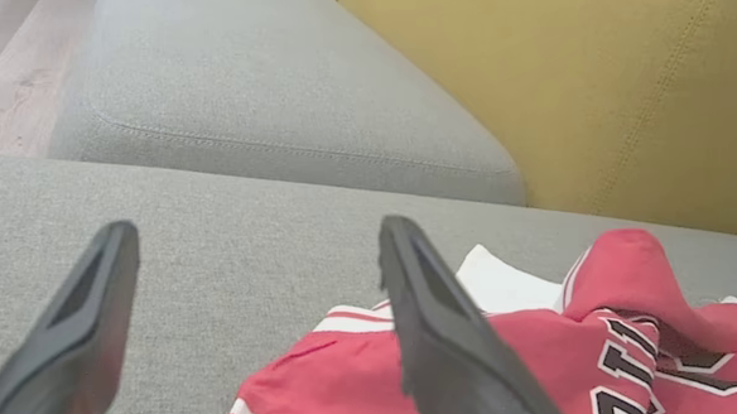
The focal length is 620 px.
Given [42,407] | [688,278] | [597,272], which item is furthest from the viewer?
[688,278]

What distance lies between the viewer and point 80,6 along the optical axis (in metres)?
2.100

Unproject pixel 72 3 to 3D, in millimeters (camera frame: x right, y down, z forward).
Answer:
(-1100, -768, 2135)

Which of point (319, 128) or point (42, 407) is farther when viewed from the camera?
point (319, 128)

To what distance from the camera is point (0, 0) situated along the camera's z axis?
1925mm

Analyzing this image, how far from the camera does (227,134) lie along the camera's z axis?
0.631m

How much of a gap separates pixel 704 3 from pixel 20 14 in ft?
6.378

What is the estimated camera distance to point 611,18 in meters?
0.759

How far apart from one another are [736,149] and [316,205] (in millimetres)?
541

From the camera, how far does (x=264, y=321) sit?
31.8cm

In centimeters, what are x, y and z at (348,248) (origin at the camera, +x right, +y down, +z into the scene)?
(-1.4, 2.7, 40.8)

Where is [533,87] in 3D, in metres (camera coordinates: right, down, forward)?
(0.214, -0.159, 0.862)

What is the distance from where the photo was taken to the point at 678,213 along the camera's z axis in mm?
790

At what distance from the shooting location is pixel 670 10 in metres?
0.699

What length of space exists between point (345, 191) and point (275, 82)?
270 millimetres

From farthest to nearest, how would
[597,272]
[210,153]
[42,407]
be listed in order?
[210,153] > [597,272] > [42,407]

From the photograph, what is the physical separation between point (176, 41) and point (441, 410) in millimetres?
780

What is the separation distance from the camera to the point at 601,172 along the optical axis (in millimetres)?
771

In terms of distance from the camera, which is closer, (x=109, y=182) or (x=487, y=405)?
(x=487, y=405)

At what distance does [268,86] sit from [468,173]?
10.02 inches

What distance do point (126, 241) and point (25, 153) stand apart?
3.968 ft

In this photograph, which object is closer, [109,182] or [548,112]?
[109,182]

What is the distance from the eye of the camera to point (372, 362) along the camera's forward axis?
273 millimetres
